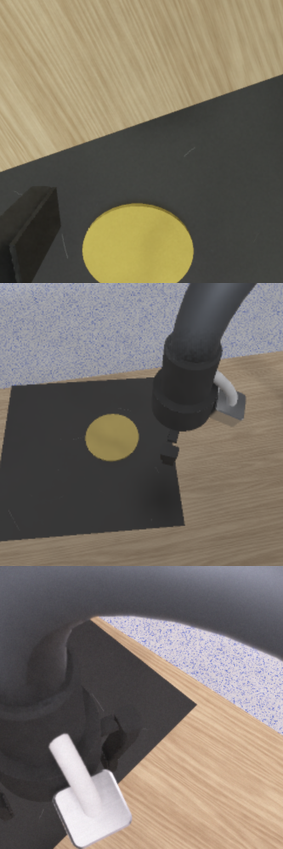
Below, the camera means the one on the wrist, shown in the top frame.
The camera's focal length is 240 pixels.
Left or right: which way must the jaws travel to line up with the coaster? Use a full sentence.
From the hand's current position, the coaster is to the left.
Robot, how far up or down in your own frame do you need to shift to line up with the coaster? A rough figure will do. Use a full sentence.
In the wrist view, the vertical jog that puts the tool tip in line with the coaster is 11 cm down.
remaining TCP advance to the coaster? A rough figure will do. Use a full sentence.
The approach depth from the fingertips to the coaster is about 10 cm.
